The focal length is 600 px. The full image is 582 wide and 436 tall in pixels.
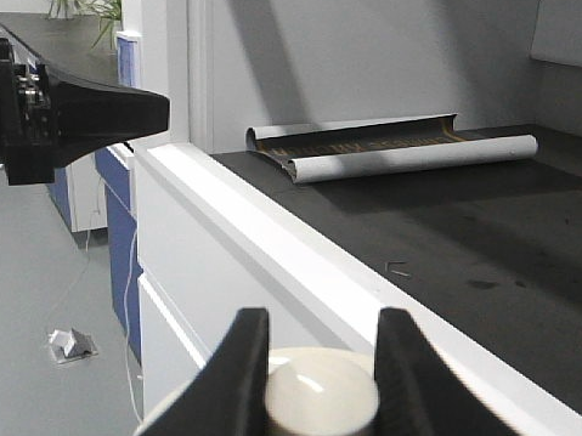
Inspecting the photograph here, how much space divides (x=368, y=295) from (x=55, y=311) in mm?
1798

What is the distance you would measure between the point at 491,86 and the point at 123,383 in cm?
124.6

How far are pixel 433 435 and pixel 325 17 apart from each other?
35.43 inches

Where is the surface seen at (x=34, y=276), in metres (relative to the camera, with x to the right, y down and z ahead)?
(-0.936, 0.213, 2.268)

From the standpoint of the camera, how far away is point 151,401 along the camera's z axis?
109.0 centimetres

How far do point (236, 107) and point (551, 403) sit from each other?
64.5cm

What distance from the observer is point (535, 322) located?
18.81 inches

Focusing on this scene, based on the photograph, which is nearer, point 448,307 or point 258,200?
point 448,307

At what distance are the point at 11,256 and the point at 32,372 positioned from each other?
31.72 inches

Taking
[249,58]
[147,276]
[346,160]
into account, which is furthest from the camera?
[147,276]

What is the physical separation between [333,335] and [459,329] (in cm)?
9.9

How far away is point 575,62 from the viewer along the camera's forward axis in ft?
3.50

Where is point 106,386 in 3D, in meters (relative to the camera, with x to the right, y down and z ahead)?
(-0.502, 0.462, 1.687)

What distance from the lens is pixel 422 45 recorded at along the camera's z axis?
1013mm

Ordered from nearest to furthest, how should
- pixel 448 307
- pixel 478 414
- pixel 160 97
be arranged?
1. pixel 478 414
2. pixel 160 97
3. pixel 448 307

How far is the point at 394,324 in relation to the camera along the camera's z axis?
4.25 inches

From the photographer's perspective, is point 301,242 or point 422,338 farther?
point 301,242

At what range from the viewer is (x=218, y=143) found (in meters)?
0.90

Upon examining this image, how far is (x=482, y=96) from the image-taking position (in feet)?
3.67

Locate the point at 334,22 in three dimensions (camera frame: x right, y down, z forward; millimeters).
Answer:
(68, -303, 921)

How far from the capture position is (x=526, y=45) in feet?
3.70

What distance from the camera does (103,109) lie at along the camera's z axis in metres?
0.35

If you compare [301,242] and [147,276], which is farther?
[147,276]
